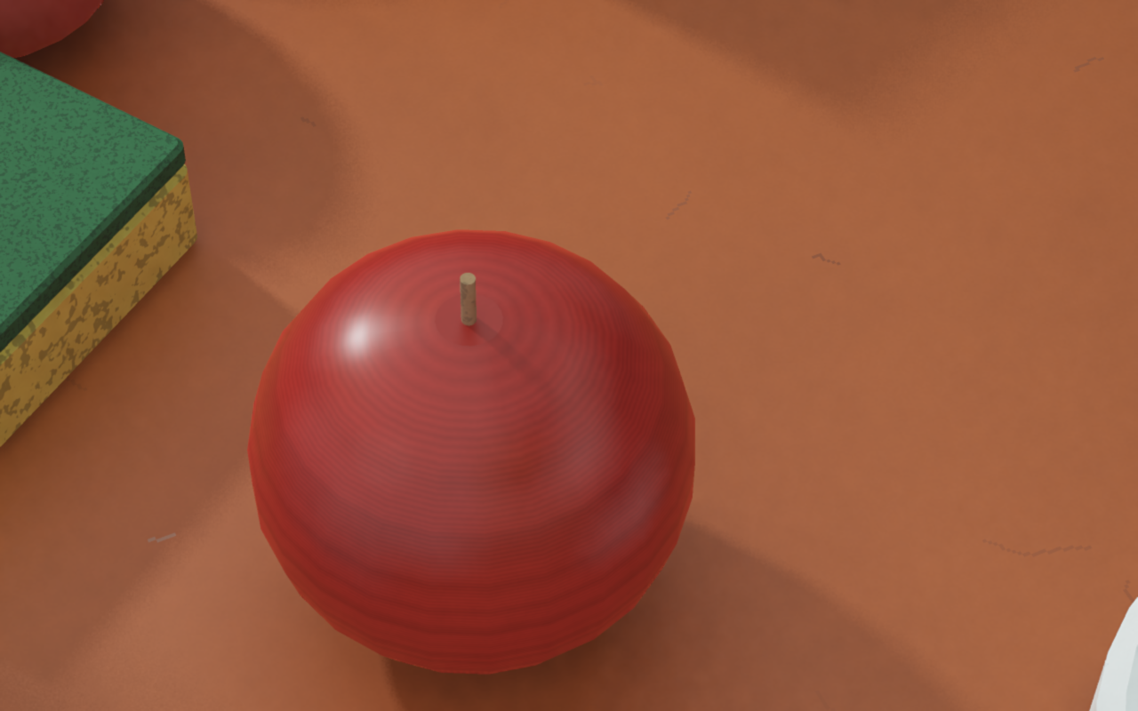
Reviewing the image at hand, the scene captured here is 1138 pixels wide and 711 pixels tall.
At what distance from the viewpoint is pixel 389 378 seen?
41.6 cm

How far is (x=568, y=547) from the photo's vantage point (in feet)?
1.369

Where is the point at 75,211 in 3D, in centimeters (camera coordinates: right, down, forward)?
(-9.3, -2.7, 49.1)

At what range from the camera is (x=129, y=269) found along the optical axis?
504 mm

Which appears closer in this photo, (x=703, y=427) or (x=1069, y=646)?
(x=1069, y=646)

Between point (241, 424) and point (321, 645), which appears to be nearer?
point (321, 645)

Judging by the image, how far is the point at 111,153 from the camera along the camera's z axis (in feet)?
1.641

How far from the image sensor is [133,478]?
0.488 m

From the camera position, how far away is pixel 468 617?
42.1 centimetres

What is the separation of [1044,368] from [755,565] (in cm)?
7.5

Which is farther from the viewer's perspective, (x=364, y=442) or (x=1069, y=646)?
(x=1069, y=646)

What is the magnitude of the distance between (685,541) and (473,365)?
3.19 inches

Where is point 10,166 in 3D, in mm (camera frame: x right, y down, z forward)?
(-107, -36, 498)

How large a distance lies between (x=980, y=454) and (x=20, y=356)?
0.181m

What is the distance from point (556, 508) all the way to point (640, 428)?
0.068 feet

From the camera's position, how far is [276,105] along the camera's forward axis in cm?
55.0

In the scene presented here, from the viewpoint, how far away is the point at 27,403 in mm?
492

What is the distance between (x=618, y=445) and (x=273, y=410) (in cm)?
5.8

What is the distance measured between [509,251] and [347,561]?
59mm

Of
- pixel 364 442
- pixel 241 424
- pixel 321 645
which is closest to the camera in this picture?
pixel 364 442

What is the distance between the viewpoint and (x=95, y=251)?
49.0 cm

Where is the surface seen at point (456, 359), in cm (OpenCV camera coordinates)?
(-1.8, 0.1, 41.7)

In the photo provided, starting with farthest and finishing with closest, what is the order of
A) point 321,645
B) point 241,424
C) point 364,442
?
point 241,424 > point 321,645 > point 364,442
